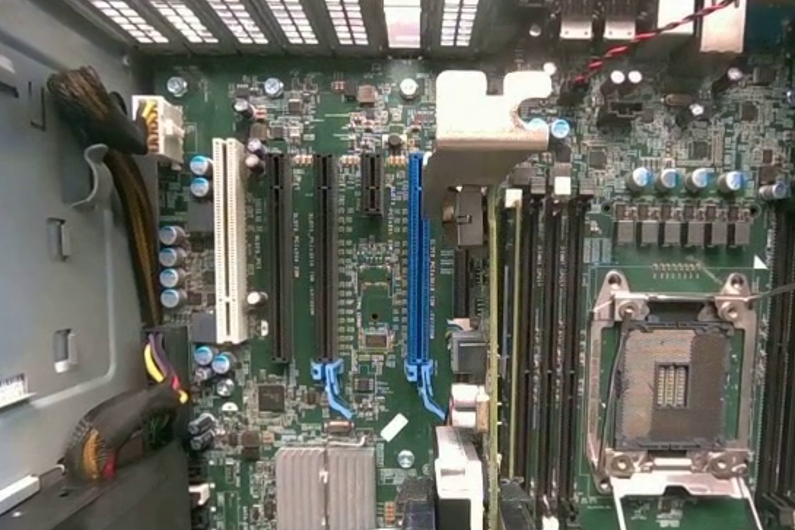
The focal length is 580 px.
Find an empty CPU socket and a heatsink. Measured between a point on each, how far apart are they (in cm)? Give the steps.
Empty CPU socket: pixel (674, 389), depth ~ 26.1 cm
Heatsink: pixel (328, 489), depth ~ 25.9 cm
Offset in the image plane ~ 16.4 cm
Depth offset = 26.1 - 25.9 = 0.2 cm
Straight-line distance = sqrt(offset in the image plane**2 + depth offset**2) = sqrt(16.4**2 + 0.2**2) = 16.4 cm
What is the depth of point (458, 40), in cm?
22.9
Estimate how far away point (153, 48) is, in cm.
23.8
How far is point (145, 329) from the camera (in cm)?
25.2
